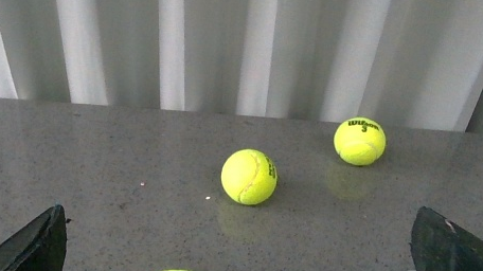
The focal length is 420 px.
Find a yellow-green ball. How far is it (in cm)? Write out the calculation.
Pixel: (360, 137)
Opposite edges: (337, 130), (382, 152)
Span in the image = √((382 - 337)² + (152 - 130)²) = 50 px
Real span ≈ 6.8 cm
Distance = focal length · real span / span in the image = 420 · 6.8 / 50 = 57.1 cm
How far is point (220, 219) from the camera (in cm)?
49.8
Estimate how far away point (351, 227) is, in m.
0.498
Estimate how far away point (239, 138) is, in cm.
66.0
